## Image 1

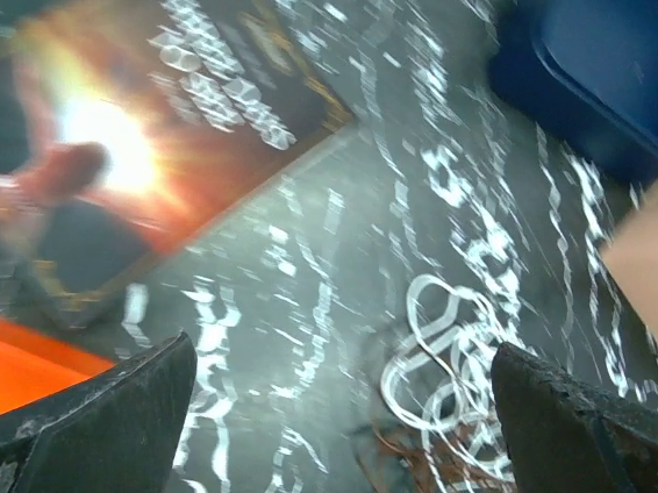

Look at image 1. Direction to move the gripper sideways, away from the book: right.
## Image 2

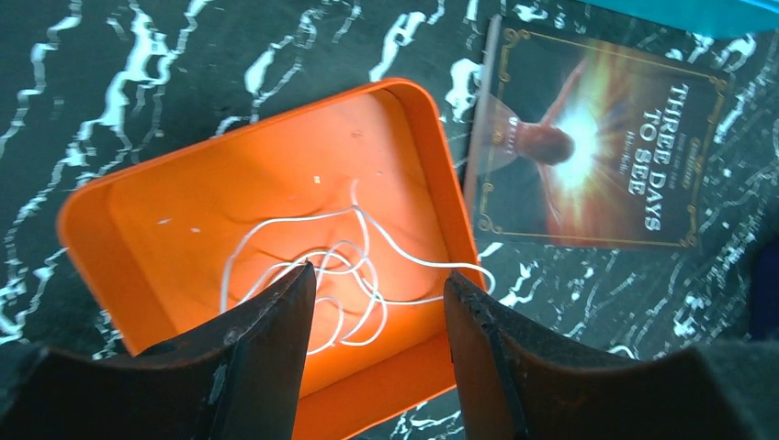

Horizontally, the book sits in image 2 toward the right.
